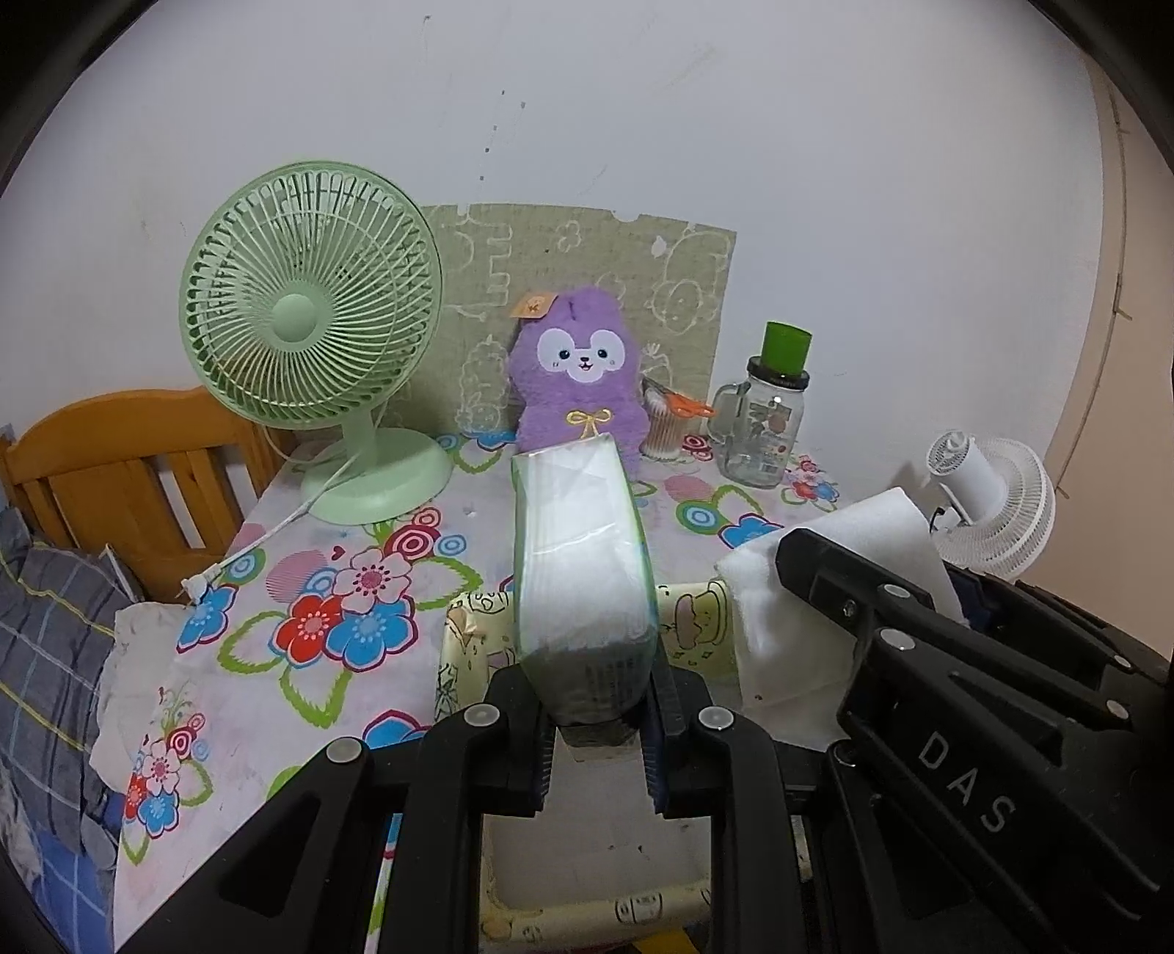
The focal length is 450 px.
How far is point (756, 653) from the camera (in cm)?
13.2
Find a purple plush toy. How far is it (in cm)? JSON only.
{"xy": [577, 359], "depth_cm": 43.0}
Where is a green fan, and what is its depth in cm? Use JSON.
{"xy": [312, 279], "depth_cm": 22.9}
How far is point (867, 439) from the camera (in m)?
0.663
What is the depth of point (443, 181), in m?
0.370
